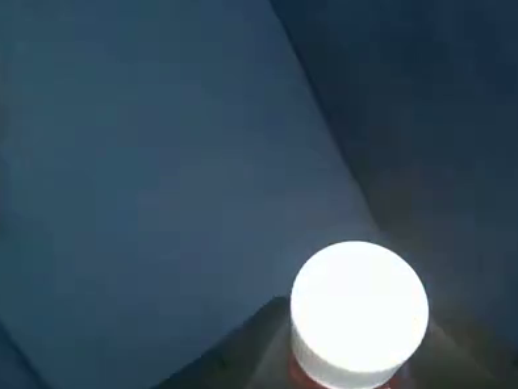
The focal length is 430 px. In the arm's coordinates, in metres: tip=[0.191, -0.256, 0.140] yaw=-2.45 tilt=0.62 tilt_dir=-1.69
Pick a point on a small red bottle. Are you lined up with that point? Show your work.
Small red bottle: at (355, 322)
Where the gripper would land if lowered straight down: (213, 286)
Gap right in the picture ≈ -0.012 m, ignoring height (the point only appears right of the landing spot because of the viewpoint)
Gap up in the picture ≈ 0.000 m
Picture right, in the arm's axes = (cos(yaw), sin(yaw)) = (cos(-2.45), sin(-2.45)) = (-0.770, -0.638)
Picture up, in the arm's axes = (-sin(yaw), cos(yaw)) = (0.638, -0.770)
Move = gap right * picture right + gap up * picture up = -0.012 * (-0.770, -0.638) + 0.000 * (0.638, -0.770) = (0.009, 0.008) m
New position = tip + move = (0.191, -0.256) + (0.009, 0.008) = (0.200, -0.248) m
Length of the move = sqrt(0.009^2 + 0.008^2) = 0.012 m
Lined up (within 0.02 m)? 0.012 < 0.02, so yes
